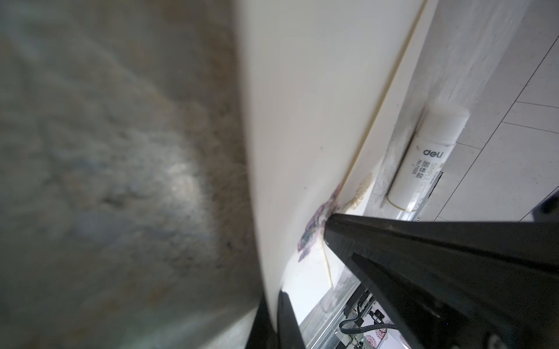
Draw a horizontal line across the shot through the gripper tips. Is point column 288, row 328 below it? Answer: yes
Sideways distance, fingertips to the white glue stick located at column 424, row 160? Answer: 0.124 m to the right
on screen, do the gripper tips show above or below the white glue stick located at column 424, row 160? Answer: below
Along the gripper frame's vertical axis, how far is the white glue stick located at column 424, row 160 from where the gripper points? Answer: 0.035 m up
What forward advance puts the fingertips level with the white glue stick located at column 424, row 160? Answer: 0.084 m
